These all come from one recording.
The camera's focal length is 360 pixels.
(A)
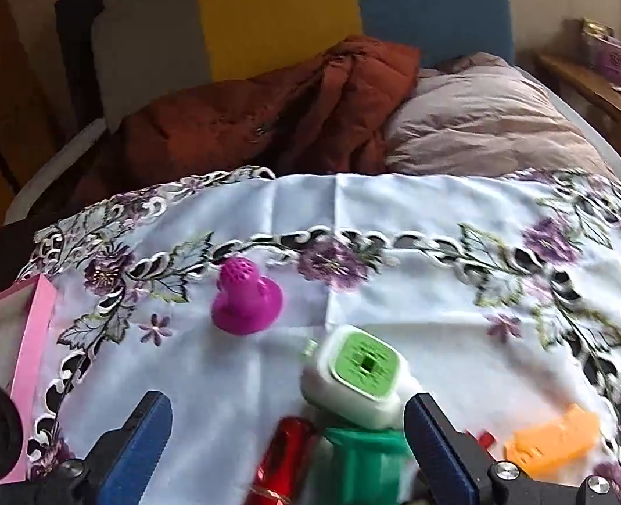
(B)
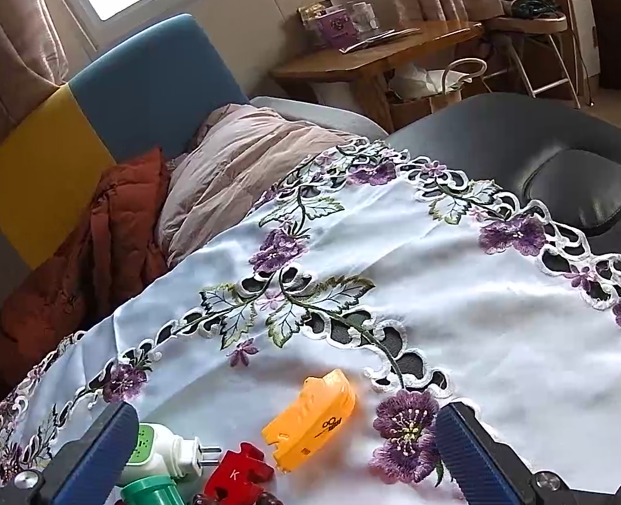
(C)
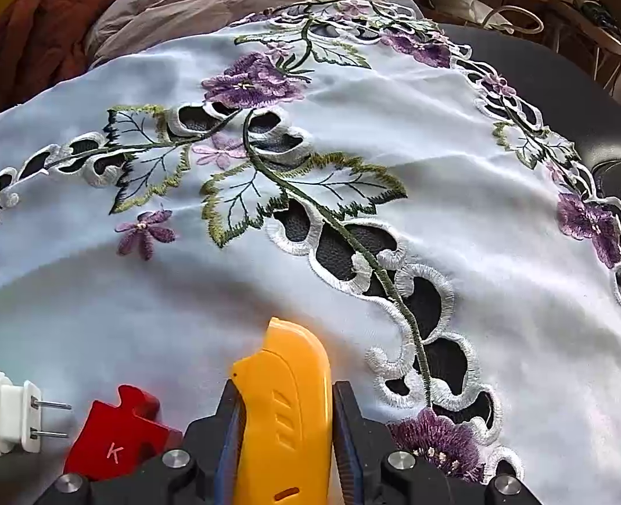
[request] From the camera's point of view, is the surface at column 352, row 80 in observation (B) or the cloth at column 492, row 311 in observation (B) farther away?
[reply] The surface at column 352, row 80 in observation (B) is the farther one.
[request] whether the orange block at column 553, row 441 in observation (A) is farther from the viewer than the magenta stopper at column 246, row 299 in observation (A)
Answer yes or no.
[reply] No.
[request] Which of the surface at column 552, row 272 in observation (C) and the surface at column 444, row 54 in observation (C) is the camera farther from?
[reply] The surface at column 444, row 54 in observation (C), by depth.
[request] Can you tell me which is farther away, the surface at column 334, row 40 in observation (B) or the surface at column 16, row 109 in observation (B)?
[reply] The farther one is the surface at column 334, row 40 in observation (B).
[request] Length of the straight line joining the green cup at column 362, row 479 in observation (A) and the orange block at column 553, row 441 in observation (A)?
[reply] It comes to 11.7 centimeters.
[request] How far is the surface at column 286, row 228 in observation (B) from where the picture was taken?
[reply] Around 39.5 centimeters.
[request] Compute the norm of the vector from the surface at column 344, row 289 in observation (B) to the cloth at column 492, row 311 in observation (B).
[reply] The distance is about 12.5 centimeters.
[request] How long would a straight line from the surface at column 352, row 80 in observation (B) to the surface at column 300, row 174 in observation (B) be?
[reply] Approximately 42.2 centimeters.
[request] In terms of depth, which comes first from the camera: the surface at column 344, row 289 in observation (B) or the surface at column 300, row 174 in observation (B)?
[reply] The surface at column 344, row 289 in observation (B) is closer.
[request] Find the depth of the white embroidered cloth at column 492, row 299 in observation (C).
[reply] It's roughly 14.2 centimeters from the lens.
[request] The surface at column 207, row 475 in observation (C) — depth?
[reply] About 6.7 centimeters from the camera.
